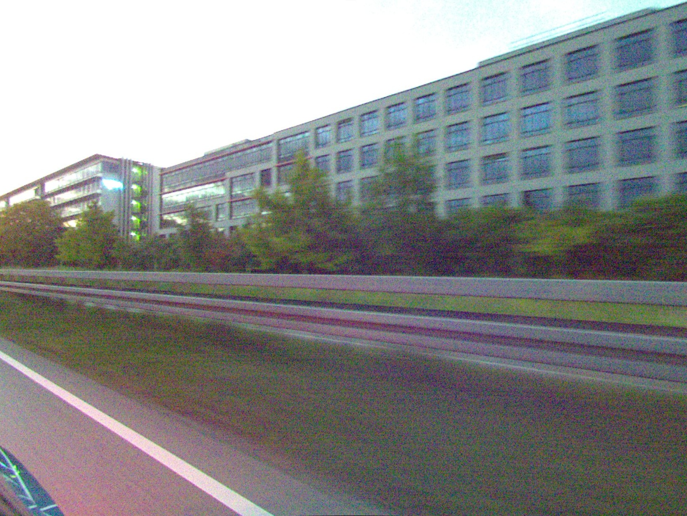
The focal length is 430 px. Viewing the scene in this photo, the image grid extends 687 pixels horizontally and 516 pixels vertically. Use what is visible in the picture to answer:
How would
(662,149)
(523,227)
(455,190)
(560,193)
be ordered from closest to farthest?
1. (523,227)
2. (662,149)
3. (560,193)
4. (455,190)

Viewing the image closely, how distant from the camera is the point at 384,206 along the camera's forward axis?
27.2 m

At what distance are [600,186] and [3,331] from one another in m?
35.2

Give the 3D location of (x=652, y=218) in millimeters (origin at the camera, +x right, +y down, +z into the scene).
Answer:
(16145, -2030, 22002)

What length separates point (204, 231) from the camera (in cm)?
4274

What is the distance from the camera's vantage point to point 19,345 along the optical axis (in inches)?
330

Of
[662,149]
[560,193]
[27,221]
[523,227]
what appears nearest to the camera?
[523,227]

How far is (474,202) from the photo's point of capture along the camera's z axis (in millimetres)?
37582

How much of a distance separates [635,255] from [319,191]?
22.0 metres

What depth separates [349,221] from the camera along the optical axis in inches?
1331

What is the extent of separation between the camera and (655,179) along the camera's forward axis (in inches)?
1151

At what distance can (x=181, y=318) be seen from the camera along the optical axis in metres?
8.33

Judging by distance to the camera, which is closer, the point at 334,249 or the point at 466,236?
the point at 466,236

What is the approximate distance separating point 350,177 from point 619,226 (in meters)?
28.4

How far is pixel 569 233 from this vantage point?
24.0m

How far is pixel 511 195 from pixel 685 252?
612 inches

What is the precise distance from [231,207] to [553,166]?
142 feet

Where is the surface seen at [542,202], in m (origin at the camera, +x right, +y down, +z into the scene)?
(18.37, -4.98, 39.18)

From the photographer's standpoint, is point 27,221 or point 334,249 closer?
point 334,249

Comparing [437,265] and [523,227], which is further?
[437,265]

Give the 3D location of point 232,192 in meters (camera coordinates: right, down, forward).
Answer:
(-15.71, -9.01, 61.44)

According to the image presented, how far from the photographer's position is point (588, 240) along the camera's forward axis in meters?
21.3

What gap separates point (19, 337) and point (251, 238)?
2432 cm
